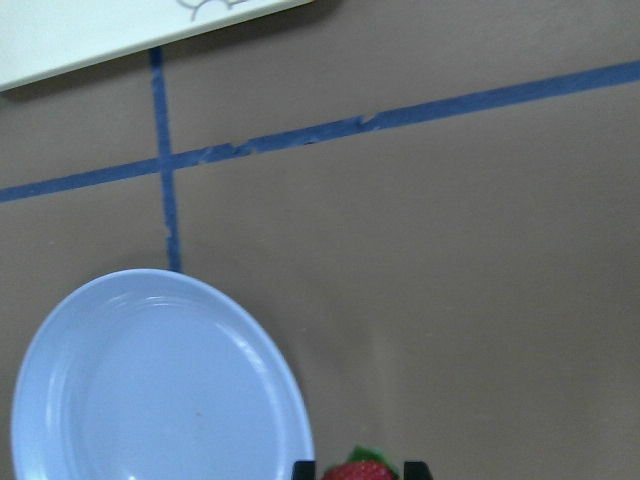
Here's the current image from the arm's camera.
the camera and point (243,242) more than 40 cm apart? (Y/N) N
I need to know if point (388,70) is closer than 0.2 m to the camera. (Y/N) N
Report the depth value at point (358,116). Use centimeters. 25.9 cm
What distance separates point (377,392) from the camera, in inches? 9.8 in
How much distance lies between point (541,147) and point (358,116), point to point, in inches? 3.8 in
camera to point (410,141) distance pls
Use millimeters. 250 mm
